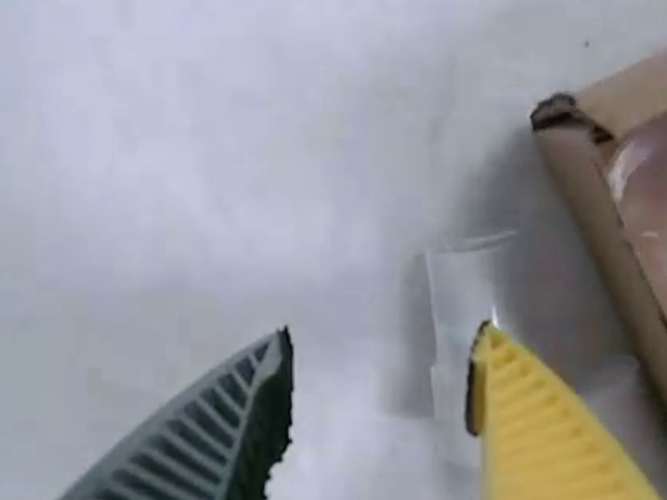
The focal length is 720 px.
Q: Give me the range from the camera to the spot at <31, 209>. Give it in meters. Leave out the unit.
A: 0.153
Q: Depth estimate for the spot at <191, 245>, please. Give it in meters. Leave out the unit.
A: 0.152
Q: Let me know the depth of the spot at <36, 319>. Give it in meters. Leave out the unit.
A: 0.157
